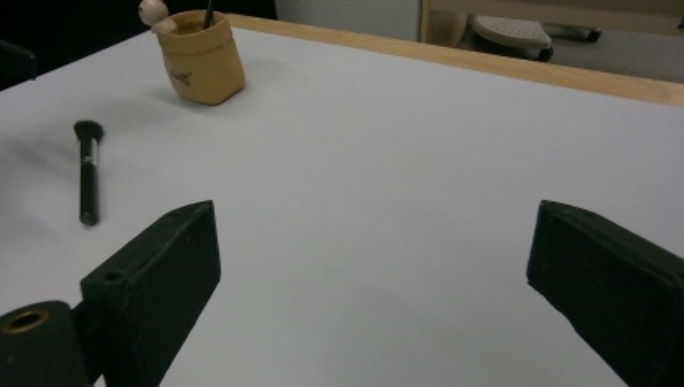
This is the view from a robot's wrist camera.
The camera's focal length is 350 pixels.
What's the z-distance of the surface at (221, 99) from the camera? Depth: 38.3 cm.
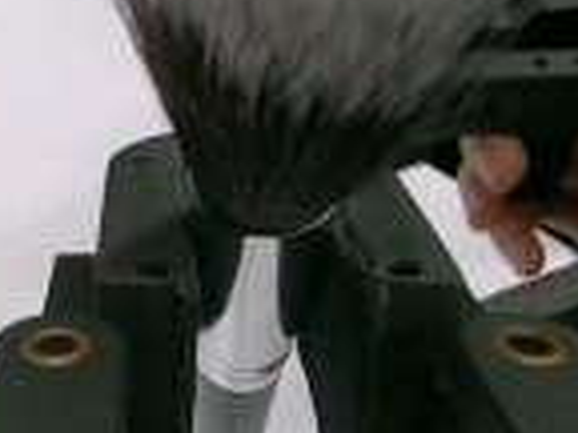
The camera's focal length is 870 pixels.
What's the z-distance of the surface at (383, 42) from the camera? Depth: 6.6 cm.
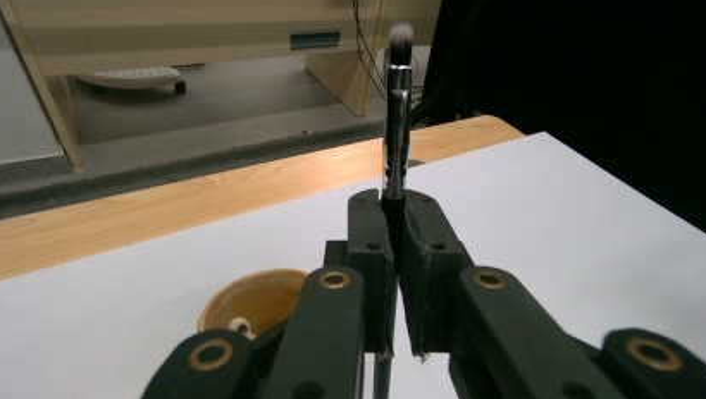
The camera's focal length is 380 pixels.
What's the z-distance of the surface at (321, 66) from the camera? Depth: 198.6 cm.
